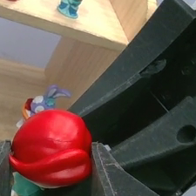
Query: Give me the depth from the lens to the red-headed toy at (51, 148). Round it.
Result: Around 0.13 m.
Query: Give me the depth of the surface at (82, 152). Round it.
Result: Around 0.13 m.
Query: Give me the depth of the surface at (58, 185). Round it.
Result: Around 0.13 m.
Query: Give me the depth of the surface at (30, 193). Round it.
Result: Around 0.15 m.
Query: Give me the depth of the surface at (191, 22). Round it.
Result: Around 0.17 m.
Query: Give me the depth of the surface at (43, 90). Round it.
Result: Around 0.63 m.
